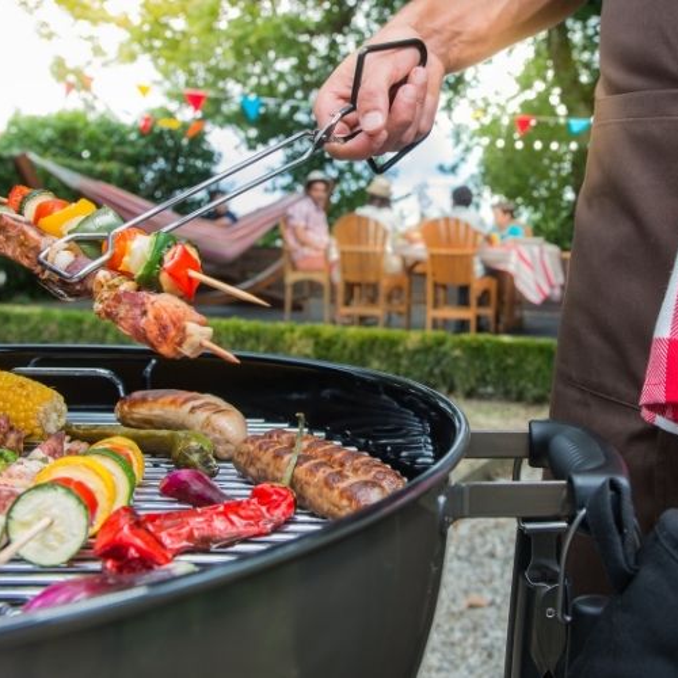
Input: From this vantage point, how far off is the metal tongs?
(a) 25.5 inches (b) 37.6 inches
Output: (b)
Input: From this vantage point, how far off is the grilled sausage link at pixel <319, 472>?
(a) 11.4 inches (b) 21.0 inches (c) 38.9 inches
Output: (c)
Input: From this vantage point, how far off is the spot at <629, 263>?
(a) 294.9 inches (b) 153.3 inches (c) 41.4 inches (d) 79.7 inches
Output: (c)
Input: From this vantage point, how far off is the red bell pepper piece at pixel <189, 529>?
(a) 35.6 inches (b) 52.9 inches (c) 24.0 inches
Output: (a)
